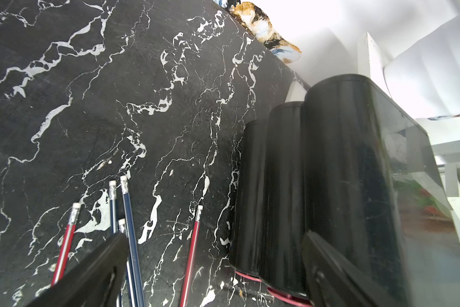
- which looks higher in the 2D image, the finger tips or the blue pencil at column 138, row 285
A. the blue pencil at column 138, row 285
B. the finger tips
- B
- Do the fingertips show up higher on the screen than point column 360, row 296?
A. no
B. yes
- B
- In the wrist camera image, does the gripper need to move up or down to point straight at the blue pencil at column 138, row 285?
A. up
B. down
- B
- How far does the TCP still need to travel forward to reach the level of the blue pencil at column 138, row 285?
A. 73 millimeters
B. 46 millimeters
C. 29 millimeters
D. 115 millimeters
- B
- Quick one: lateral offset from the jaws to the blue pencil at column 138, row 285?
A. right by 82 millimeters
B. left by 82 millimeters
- B
